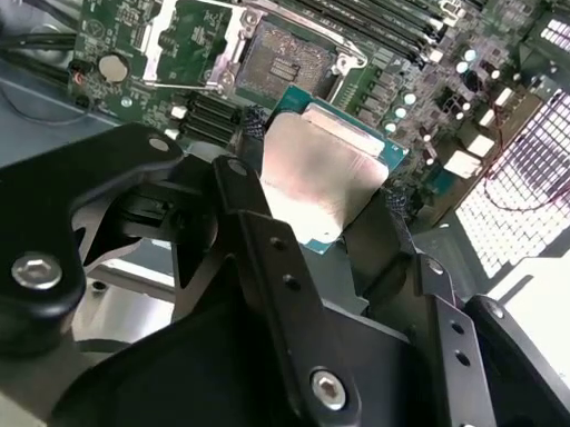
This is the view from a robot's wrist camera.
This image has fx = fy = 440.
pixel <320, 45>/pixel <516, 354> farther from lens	Pixel <320, 45>.
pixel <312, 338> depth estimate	68 mm.
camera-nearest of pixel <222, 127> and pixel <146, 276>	Pixel <146, 276>.
